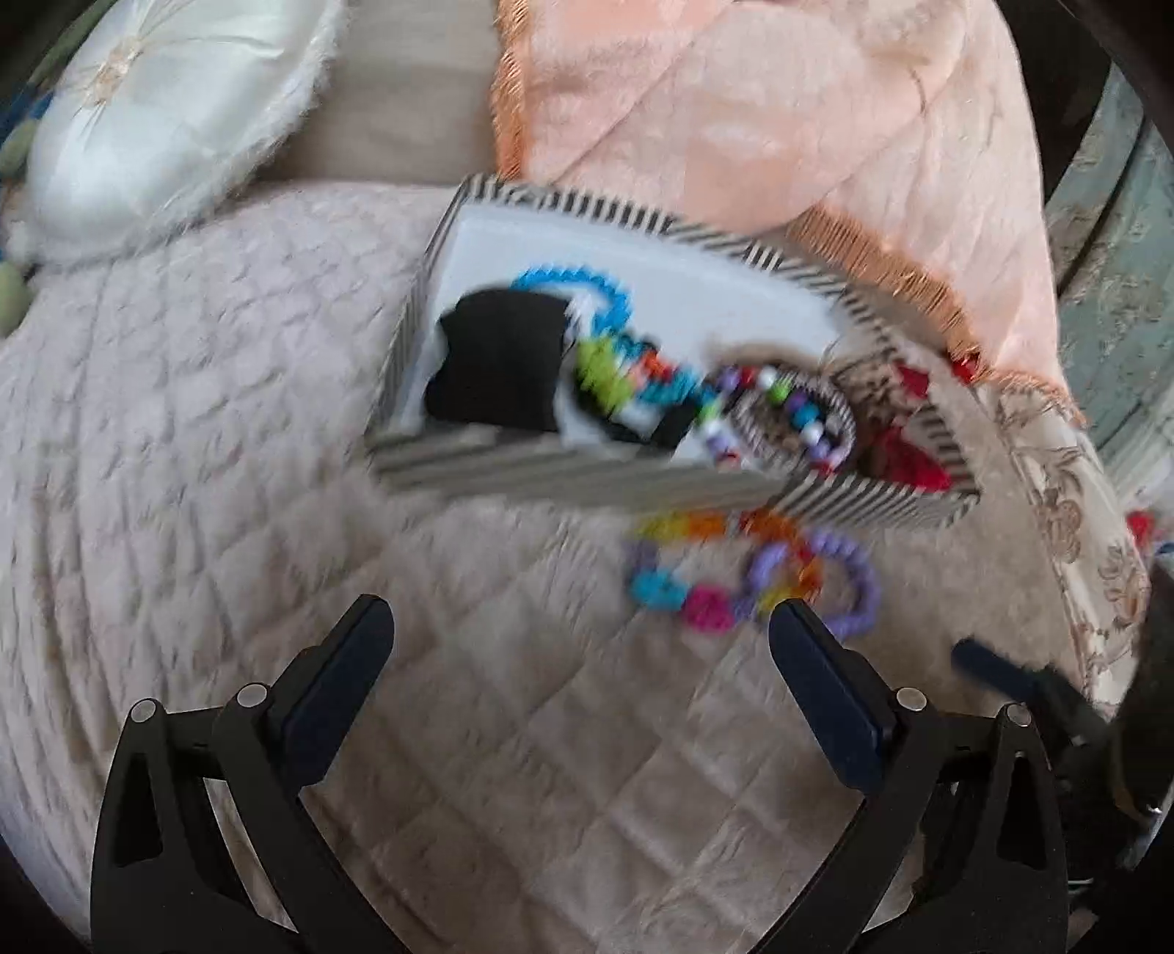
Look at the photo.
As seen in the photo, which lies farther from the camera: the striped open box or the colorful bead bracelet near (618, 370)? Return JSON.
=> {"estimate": "striped open box"}
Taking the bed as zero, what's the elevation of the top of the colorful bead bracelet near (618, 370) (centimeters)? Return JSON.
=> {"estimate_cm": 2.7}
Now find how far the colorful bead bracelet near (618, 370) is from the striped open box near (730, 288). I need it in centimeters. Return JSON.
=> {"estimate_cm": 18.1}
